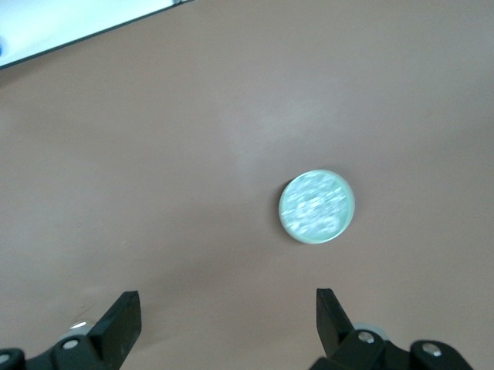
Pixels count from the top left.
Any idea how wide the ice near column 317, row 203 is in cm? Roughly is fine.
15 centimetres
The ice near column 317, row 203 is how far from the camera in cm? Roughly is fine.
57 centimetres
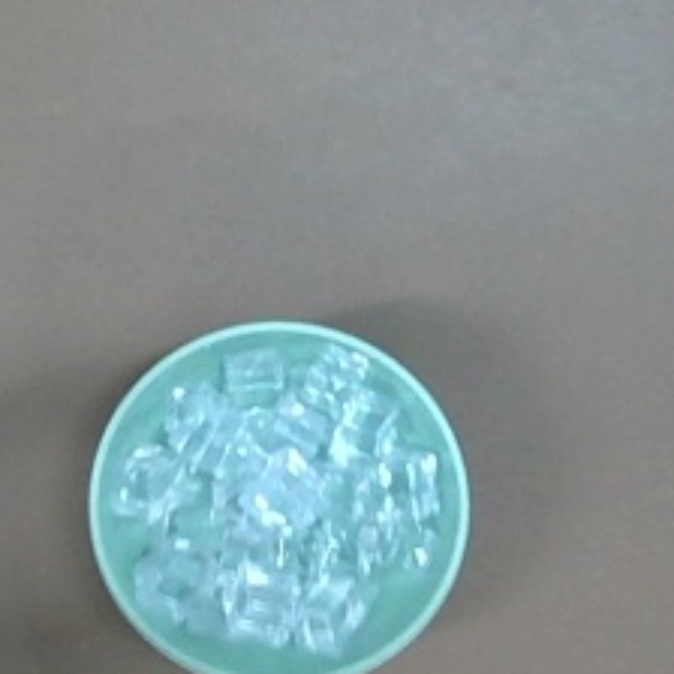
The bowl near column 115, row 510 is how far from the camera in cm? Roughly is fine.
42 centimetres
